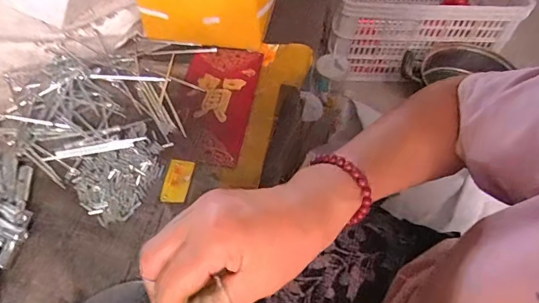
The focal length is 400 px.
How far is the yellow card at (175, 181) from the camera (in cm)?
38.9
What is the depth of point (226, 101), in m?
0.451
